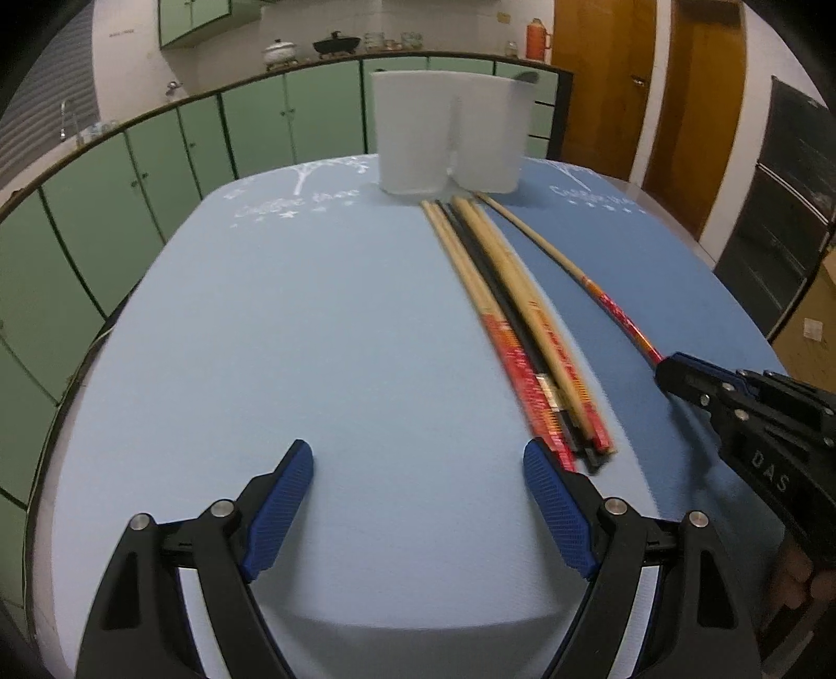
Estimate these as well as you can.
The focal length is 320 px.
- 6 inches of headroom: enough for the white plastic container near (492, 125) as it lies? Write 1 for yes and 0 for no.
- 1
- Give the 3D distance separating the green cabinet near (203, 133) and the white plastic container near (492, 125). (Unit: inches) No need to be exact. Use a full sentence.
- A straight line from the green cabinet near (203, 133) to the white plastic container near (492, 125) would be 78 inches long.
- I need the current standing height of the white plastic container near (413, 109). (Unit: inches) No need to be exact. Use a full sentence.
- As it sits, the white plastic container near (413, 109) is 4 inches tall.
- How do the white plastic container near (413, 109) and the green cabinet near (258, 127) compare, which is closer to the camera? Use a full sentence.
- The white plastic container near (413, 109) and the green cabinet near (258, 127) differ in depth, and the closer of them is the white plastic container.
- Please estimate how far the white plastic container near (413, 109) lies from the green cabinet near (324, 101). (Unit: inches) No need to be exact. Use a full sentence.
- The 3D distance between the white plastic container near (413, 109) and the green cabinet near (324, 101) comes to 71 inches.
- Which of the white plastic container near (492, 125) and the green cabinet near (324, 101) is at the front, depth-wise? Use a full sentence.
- Of the white plastic container near (492, 125) and the green cabinet near (324, 101), the lower depth value goes to the white plastic container.
